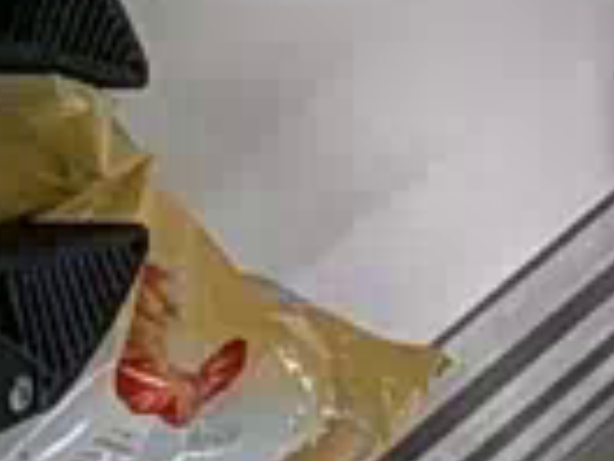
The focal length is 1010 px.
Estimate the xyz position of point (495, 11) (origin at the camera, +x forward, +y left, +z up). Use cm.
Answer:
(37.6, -7.2, 8.4)

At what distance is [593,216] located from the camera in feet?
10.208

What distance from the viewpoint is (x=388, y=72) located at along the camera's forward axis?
36.5 cm

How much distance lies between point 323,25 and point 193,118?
0.050 m

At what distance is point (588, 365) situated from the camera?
15.402 ft

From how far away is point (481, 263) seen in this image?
0.561 m

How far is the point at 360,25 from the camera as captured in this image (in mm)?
334

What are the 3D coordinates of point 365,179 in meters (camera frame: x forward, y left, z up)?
(0.412, -0.024, 0.021)

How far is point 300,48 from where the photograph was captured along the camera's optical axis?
1.068 feet

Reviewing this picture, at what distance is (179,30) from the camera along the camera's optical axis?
11.37 inches

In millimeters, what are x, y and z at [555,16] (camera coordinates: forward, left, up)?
(404, -103, 89)

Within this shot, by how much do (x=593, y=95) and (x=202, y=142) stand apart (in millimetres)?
235

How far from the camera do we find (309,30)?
32.1cm

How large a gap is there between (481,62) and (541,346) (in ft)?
11.858

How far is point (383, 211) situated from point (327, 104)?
0.321ft

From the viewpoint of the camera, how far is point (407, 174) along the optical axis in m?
0.432

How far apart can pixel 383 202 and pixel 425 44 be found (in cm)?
9.2
